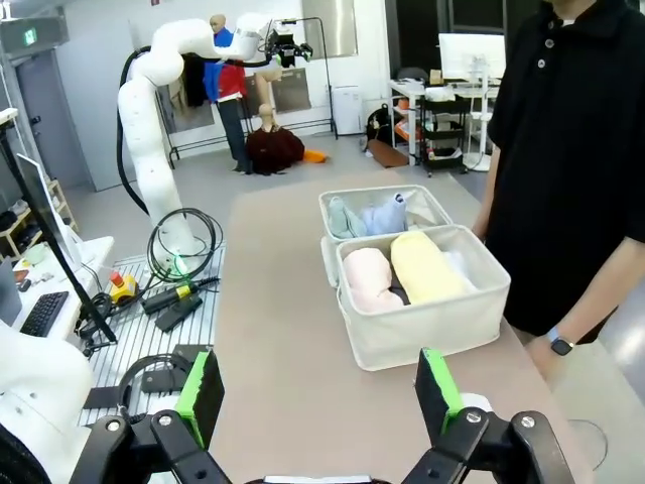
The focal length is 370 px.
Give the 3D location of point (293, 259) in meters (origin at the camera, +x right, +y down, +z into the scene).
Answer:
(-0.074, 0.025, 0.928)

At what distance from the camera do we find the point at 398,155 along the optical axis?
359.7cm

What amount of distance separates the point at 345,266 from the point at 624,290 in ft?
1.766

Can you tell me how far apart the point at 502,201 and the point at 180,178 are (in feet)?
12.690

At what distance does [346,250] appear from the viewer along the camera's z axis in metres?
0.729

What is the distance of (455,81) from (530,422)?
3741 millimetres

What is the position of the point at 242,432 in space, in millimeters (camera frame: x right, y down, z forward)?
(-135, 305, 551)

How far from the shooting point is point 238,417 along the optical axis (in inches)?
22.64

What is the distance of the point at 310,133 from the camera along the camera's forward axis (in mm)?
4477

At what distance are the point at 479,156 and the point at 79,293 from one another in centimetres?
347.8

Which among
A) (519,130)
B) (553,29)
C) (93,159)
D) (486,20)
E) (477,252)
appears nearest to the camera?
(553,29)

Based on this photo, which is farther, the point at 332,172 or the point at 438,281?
the point at 332,172

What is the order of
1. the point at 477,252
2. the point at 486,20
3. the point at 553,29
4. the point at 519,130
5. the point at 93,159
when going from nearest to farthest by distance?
1. the point at 553,29
2. the point at 519,130
3. the point at 477,252
4. the point at 486,20
5. the point at 93,159

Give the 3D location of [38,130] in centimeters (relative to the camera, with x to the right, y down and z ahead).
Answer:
(-364.2, -152.8, 349.4)

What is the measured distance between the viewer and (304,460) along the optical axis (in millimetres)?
503

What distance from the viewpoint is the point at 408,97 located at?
10.285 feet

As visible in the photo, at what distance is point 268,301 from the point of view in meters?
0.812

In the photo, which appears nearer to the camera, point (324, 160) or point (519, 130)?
point (519, 130)

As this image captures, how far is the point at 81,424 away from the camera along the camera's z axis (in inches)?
27.35

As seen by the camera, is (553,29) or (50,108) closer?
(553,29)

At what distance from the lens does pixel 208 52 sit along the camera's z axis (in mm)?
980

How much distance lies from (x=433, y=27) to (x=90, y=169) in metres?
4.607

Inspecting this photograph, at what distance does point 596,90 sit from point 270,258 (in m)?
0.817
